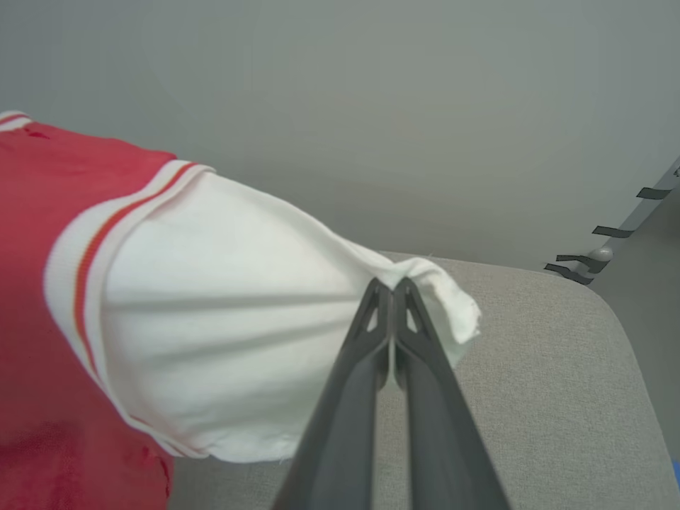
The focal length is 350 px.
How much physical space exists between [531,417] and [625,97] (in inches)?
16.28

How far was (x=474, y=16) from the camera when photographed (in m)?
0.379

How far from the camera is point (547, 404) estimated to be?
315mm

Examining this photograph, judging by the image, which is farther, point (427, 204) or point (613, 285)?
point (613, 285)

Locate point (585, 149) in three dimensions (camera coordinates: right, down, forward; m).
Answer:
(0.358, -0.155, 0.465)

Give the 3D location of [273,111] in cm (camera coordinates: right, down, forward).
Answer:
(-9.9, -21.8, 53.7)

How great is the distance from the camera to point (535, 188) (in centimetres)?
53.8

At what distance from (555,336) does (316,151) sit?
0.436m

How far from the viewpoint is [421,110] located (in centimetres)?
48.2

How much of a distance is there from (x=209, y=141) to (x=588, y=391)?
0.644 metres

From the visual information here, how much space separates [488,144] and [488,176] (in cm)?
5.8

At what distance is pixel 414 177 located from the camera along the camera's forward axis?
1.879ft

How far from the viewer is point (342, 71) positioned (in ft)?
1.527

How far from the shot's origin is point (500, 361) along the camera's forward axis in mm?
340

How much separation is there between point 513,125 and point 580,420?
0.380 meters

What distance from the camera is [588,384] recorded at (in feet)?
1.081

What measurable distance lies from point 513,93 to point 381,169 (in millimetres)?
226

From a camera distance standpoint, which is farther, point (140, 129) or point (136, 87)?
point (140, 129)

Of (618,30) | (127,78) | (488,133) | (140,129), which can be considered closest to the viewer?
(618,30)

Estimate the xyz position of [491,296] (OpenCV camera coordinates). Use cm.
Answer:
(17.8, 4.9, 39.1)

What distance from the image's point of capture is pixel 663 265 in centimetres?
92.9

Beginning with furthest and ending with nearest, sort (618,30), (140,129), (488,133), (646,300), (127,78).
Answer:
(646,300)
(140,129)
(127,78)
(488,133)
(618,30)

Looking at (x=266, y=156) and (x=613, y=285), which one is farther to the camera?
(x=613, y=285)
